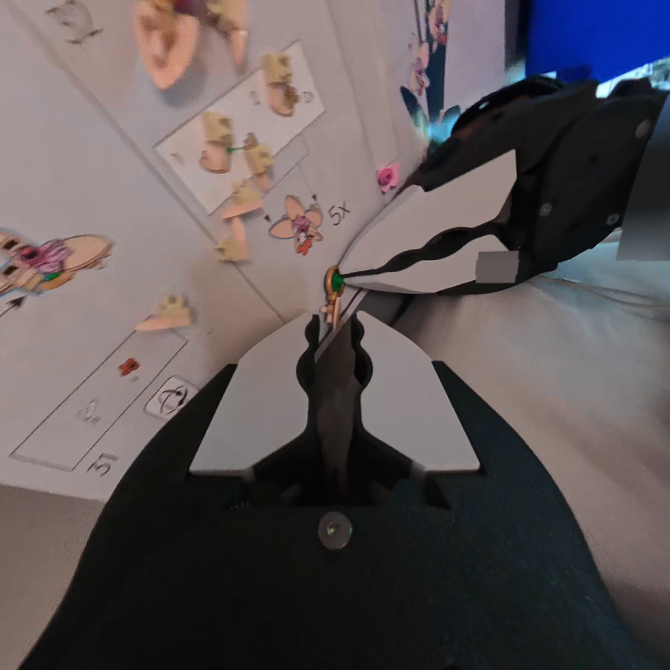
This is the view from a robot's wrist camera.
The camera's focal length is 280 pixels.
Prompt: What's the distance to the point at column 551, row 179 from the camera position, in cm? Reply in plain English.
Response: Looks like 12.5 centimetres.

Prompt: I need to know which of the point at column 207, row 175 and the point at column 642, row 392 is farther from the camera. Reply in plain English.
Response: The point at column 642, row 392 is farther.

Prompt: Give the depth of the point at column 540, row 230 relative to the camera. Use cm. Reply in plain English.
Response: I'd estimate 14.0 centimetres.

